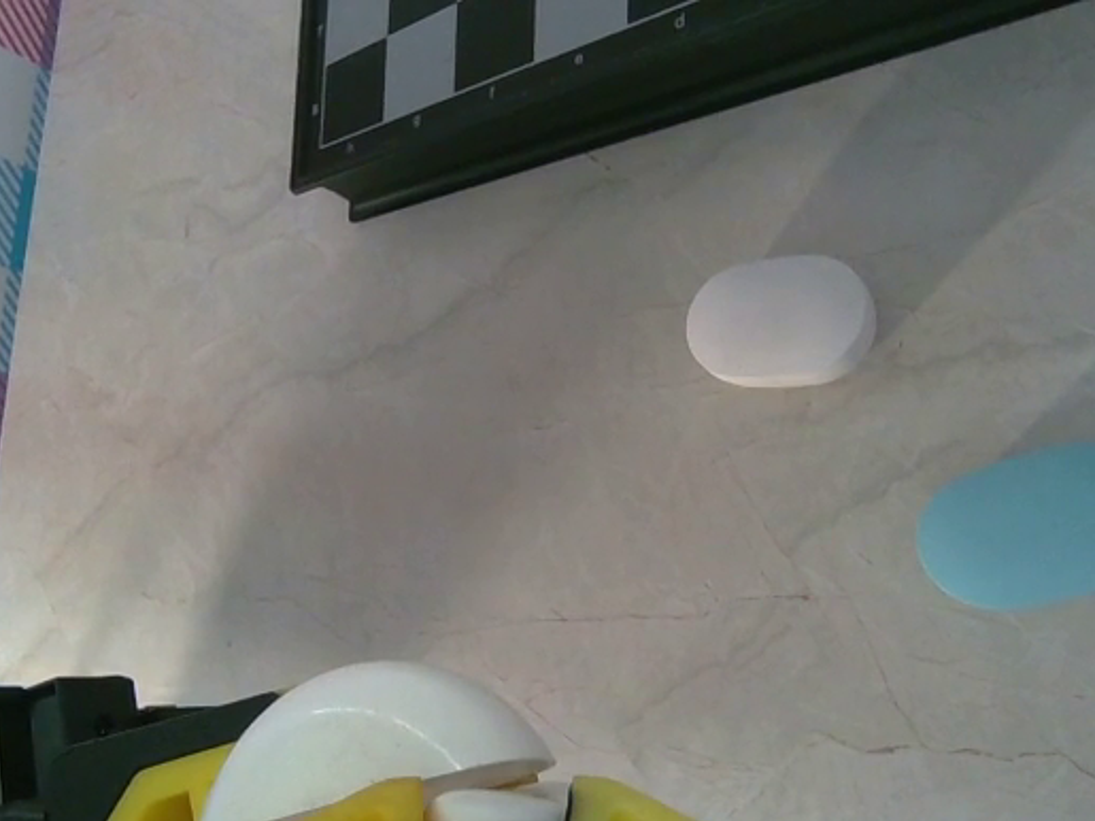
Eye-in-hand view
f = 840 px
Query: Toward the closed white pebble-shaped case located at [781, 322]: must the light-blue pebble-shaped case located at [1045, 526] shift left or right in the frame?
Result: left
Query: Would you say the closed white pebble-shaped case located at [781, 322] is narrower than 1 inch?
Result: no
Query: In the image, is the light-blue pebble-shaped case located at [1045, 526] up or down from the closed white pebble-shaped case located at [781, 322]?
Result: down
